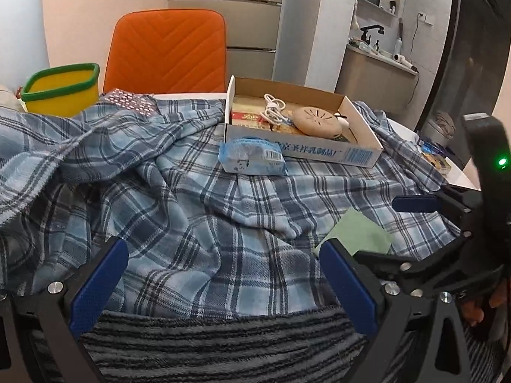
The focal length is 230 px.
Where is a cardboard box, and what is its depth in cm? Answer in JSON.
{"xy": [364, 148], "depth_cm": 28.1}
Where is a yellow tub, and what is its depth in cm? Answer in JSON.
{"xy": [58, 91], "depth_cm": 25.5}
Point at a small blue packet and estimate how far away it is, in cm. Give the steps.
Position in the image: (244, 155)
Edge pixels: (218, 156), (283, 156)
Span in the image = 283 - 218 = 65 px
Physical span ~ 7.5 cm
Depth = focal length * physical span / span in the image = 230 * 7.5 / 65 = 26.5 cm
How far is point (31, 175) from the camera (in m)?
0.09
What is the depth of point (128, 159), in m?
0.22
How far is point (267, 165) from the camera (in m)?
0.26
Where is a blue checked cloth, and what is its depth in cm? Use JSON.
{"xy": [25, 195], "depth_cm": 8.3}
